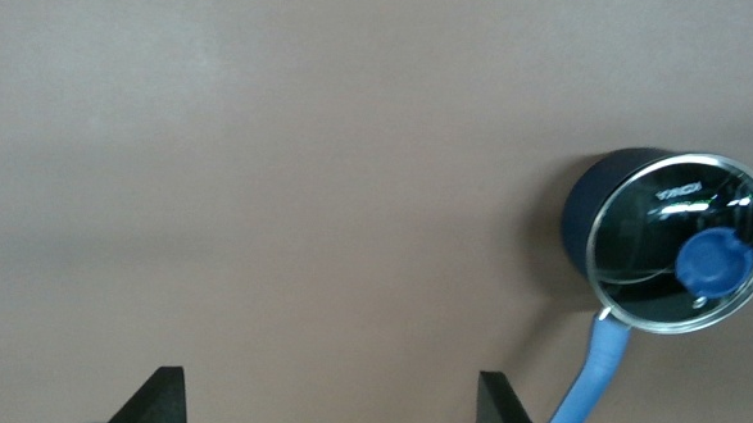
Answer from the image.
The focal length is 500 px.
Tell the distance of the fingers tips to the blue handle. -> 16.1in
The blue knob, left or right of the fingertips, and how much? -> right 11.9in
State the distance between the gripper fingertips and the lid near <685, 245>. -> 14.4in
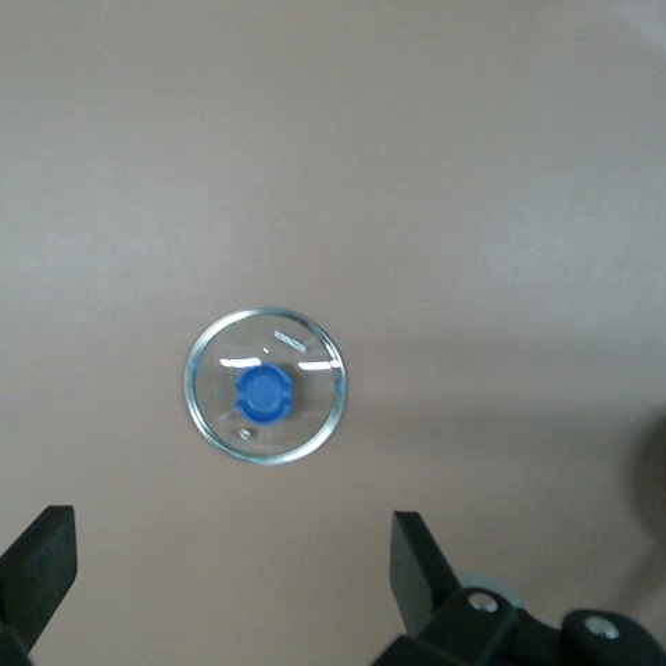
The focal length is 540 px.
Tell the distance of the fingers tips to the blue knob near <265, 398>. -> 14.4in
